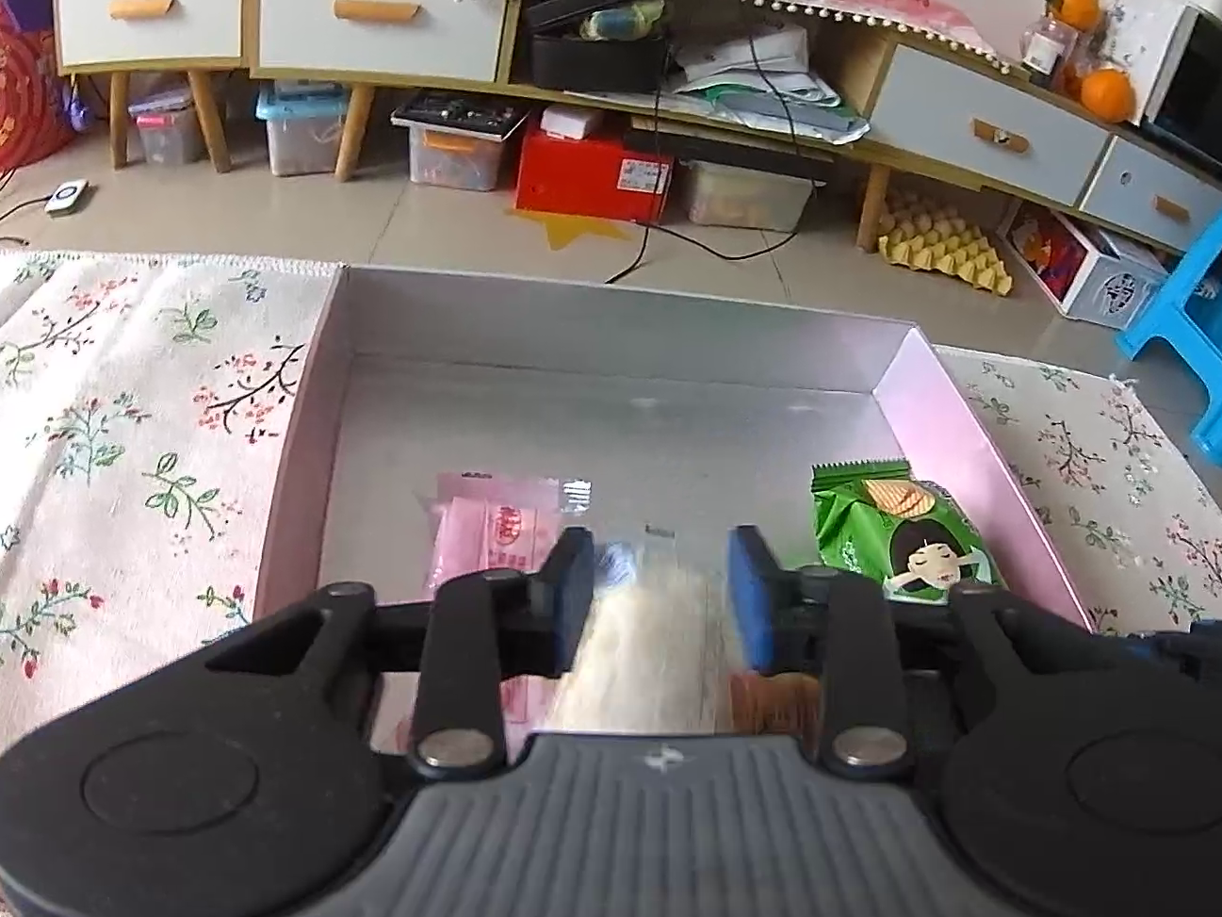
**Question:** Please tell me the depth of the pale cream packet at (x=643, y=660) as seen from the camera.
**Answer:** 16.5 cm

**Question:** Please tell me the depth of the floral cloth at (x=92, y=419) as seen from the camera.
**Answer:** 20.6 cm

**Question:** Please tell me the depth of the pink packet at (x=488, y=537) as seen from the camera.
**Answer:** 19.3 cm

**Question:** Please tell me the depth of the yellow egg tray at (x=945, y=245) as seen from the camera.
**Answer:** 123.0 cm

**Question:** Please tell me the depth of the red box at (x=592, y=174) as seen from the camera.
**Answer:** 101.5 cm

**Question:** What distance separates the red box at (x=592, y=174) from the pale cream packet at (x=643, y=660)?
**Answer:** 93.5 cm

